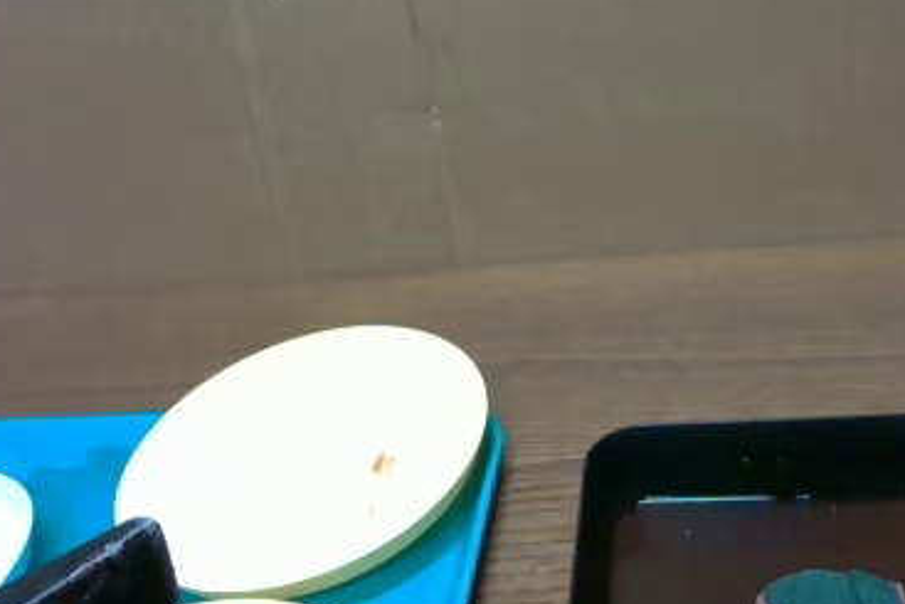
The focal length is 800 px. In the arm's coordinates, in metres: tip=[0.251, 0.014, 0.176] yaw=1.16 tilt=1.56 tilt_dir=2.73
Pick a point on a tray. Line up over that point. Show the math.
Tray: pixel (403, 602)
Spot straight below the gripper: below the image
Gap right in the image ≈ -0.087 m
Gap up in the image ≈ 0.172 m
Image right, in the arm's axes = (cos(yaw), sin(yaw)) = (cos(1.16), sin(1.16)) = (0.399, 0.917)
Image up, in the arm's axes = (-sin(yaw), cos(yaw)) = (-0.917, 0.399)
Move = gap right × image right + gap up × image up = -0.087 × (0.399, 0.917) + 0.172 × (-0.917, 0.399) = (-0.192, -0.011) m
Goal = tip + move = (0.251, 0.014) + (-0.192, -0.011) = (0.059, 0.003) m
Length of the move = √((-0.192)² + (-0.011)²) = 0.192 m
Lined up before moving (within 0.02 m)? 0.192 ≥ 0.02, so no
